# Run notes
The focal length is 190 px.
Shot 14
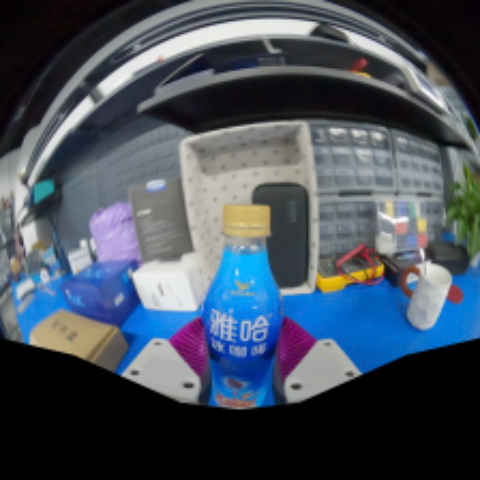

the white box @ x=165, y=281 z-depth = 14 inches
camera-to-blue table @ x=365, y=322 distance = 10 inches
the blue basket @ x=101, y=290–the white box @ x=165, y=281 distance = 6 inches
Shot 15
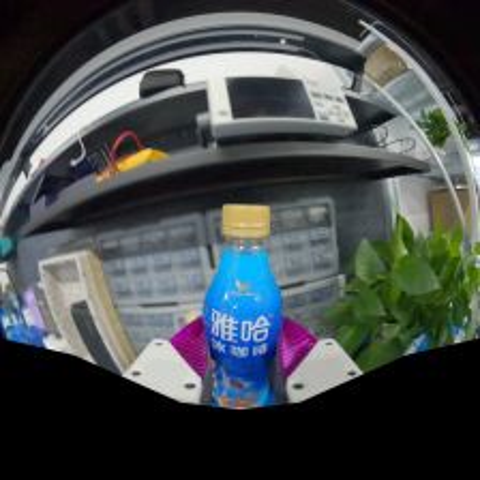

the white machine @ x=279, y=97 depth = 7 inches
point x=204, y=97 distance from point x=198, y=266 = 15 inches
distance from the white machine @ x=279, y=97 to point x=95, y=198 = 13 inches
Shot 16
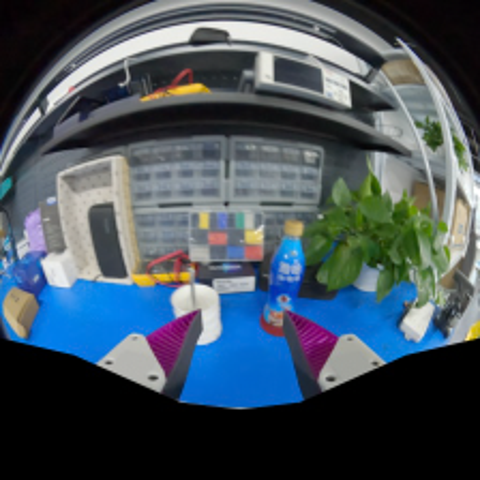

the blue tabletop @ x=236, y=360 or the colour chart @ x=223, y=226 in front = the blue tabletop
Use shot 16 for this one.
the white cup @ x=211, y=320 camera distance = 11 inches
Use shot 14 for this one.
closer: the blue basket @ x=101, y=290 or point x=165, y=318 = the blue basket @ x=101, y=290
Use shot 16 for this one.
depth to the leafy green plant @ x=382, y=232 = 13 inches
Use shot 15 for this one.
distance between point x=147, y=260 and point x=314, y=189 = 20 inches
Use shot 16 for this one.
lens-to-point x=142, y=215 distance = 19 inches
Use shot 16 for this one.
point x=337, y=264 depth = 14 inches
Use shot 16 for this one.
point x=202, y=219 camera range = 19 inches
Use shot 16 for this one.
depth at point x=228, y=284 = 17 inches
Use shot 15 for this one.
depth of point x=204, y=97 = 13 inches
